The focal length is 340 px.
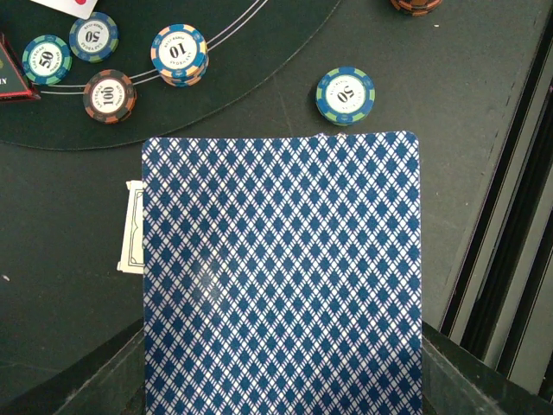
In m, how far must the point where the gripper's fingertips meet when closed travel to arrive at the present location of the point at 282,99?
0.193

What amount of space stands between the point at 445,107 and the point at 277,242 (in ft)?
0.723

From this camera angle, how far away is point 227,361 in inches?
2.89

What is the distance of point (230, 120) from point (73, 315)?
0.188 meters

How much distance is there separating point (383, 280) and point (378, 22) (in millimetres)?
240

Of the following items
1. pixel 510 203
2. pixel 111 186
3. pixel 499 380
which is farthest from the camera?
pixel 111 186

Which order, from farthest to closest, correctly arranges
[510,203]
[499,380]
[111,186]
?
[111,186] → [510,203] → [499,380]

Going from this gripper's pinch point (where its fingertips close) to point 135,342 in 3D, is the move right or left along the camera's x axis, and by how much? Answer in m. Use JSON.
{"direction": "left", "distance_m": 0.031}

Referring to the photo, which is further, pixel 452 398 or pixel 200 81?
pixel 200 81

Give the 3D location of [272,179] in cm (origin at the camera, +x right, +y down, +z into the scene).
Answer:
(-0.1, -0.7, 7.5)

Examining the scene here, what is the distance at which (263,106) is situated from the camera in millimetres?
251

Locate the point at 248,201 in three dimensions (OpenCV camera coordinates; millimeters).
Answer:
(-6, -2, 74)

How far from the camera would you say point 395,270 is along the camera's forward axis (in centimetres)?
7.3

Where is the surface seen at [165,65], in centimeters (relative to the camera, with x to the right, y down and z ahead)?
(-8.0, -10.3, 24.0)

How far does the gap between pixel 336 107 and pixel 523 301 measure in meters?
0.183

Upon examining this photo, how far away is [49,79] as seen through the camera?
0.262m

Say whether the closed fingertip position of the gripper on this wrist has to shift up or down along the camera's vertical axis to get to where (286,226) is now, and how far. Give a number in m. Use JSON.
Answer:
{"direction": "up", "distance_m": 0.030}

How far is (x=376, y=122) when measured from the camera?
244mm

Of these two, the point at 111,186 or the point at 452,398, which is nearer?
the point at 452,398

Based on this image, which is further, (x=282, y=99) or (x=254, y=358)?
(x=282, y=99)

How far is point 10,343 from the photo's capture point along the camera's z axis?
25.6cm

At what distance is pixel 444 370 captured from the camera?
65mm

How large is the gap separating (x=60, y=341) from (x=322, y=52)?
0.293 meters

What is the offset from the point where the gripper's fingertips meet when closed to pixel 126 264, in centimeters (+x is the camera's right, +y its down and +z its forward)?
(-10.5, 0.5, 13.8)

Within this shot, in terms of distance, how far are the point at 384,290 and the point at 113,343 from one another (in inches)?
2.28

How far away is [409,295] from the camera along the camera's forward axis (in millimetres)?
72

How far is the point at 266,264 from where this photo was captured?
0.073 metres
